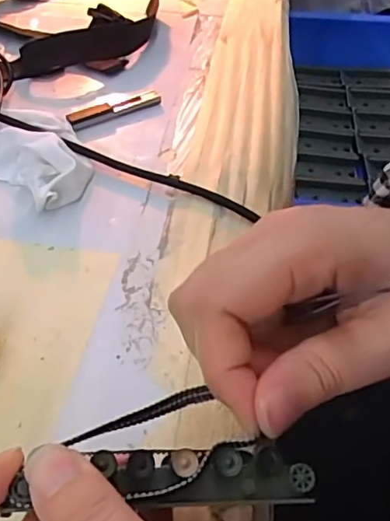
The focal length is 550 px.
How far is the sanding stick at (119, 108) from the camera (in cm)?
37.9
